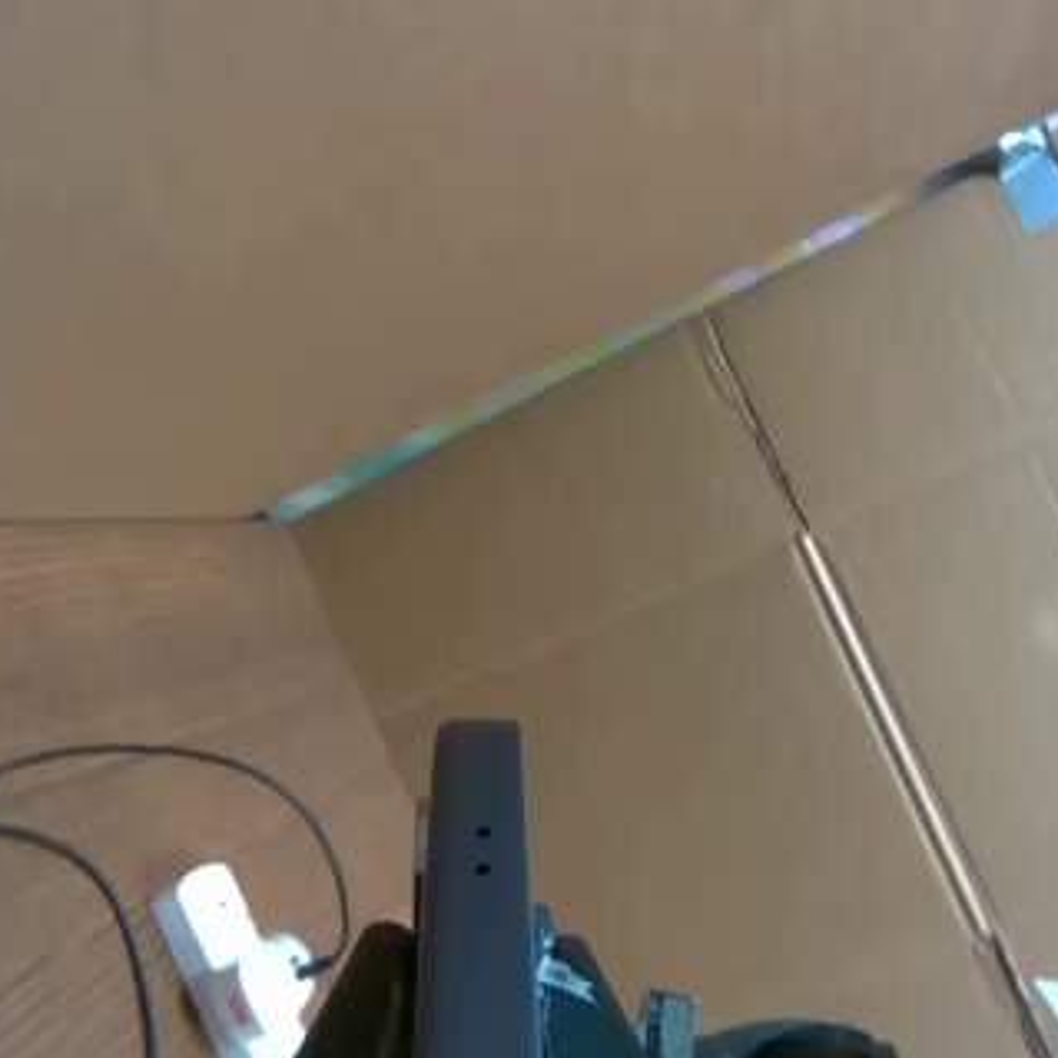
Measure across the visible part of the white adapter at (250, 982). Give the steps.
Actual size ≈ 7.3 cm
Edges: (198, 1006), (309, 956)
Apparent size = √((309 - 198)² + (1006 - 956)²) = 122 px
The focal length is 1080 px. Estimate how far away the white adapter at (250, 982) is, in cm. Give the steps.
Distance from the camera = focal length · actual size / apparent size = 1080 · 7.3 / 122 = 64.6 cm
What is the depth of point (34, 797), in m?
0.620
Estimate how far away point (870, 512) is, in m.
0.921
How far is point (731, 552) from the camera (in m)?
0.955
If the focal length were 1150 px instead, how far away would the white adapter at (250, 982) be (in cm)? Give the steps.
Distance from the camera = focal length · actual size / apparent size = 1150 · 7.3 / 122 = 68.8 cm
